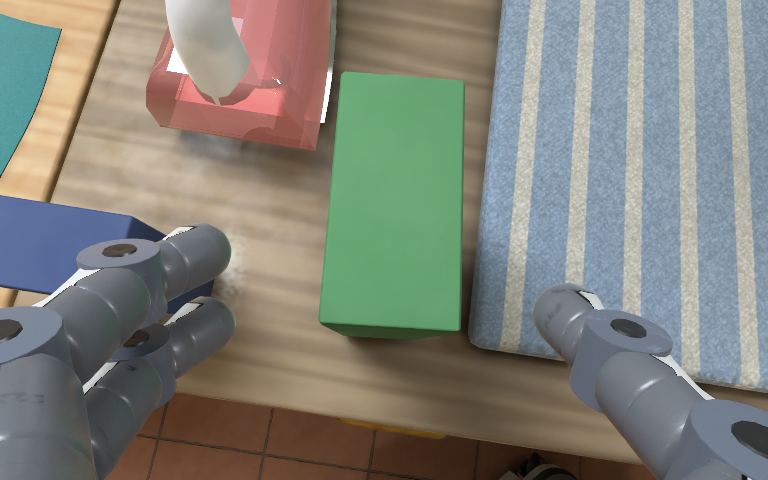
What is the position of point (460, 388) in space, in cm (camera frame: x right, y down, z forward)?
(5.2, 10.2, 30.2)

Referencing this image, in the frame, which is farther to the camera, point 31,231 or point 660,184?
point 660,184

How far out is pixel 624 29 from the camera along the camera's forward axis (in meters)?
0.350

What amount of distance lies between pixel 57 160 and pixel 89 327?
40.6 cm

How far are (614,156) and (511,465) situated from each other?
952 millimetres

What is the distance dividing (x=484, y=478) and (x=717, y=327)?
2.954 feet

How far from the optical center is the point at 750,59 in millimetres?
348

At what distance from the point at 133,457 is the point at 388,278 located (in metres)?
1.153

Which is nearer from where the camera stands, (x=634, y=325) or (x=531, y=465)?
(x=634, y=325)

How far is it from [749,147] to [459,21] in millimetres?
243

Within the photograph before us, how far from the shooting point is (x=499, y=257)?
0.991 feet

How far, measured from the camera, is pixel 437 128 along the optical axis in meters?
0.171

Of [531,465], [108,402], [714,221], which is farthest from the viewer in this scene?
[531,465]

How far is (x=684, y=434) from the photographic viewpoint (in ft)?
0.249

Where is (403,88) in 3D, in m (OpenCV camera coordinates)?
(0.008, -0.060, 0.174)

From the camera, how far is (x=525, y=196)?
31.3cm

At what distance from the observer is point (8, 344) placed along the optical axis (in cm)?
6.4

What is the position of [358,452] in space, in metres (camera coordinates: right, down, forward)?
(-0.060, 0.503, 1.044)

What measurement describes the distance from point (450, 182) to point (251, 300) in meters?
0.197

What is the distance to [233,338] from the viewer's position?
304 mm

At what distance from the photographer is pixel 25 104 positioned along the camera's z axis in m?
0.400

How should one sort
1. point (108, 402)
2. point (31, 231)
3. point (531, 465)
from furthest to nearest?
1. point (531, 465)
2. point (31, 231)
3. point (108, 402)
